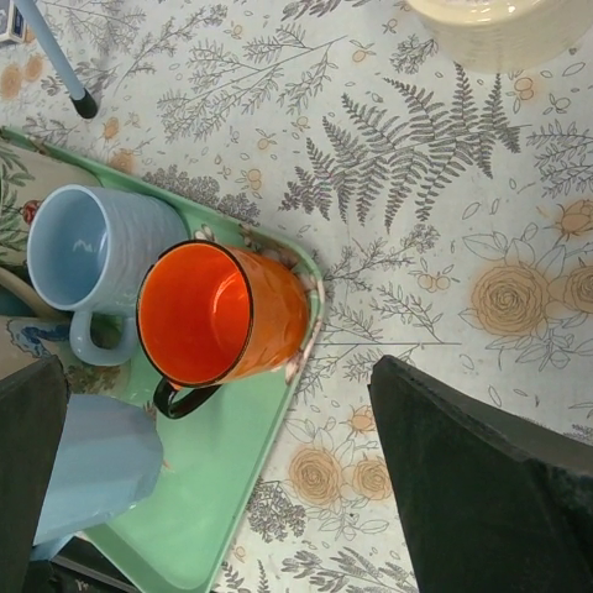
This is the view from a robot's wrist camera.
> If an object at the centre and the green tray at pixel [166, 542] were listed from right to left, would the green tray at pixel [166, 542] be listed before or after the centre object?
After.
> Does the green tray at pixel [166, 542] appear somewhere other than left of the photo's centre?
No.
